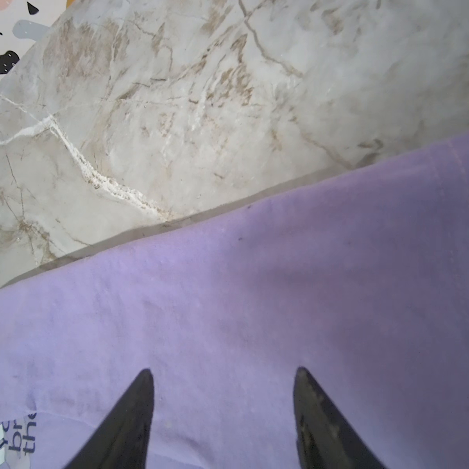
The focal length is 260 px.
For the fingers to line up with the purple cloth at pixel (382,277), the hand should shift 2.6 inches to the right.
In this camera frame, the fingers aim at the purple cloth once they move up.
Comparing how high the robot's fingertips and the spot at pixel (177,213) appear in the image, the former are lower.
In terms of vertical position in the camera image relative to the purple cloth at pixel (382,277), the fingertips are further down.
